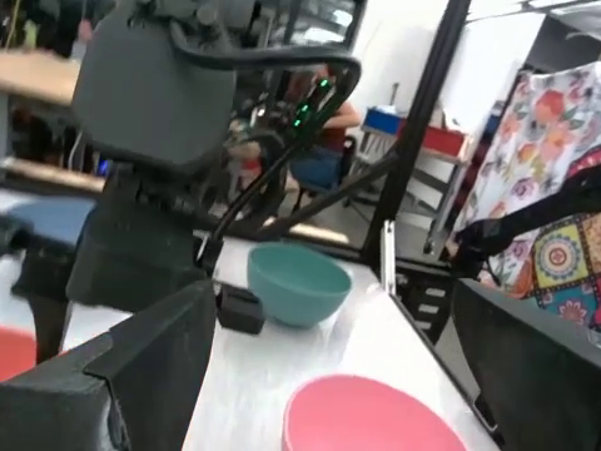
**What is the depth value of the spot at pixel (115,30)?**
It's 0.163 m away.

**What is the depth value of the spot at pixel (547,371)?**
It's 0.072 m away.

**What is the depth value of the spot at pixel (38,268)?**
It's 0.232 m away.

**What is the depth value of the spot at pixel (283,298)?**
It's 0.499 m away.

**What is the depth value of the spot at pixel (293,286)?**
It's 0.610 m away.

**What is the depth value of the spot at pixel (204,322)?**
It's 0.096 m away.

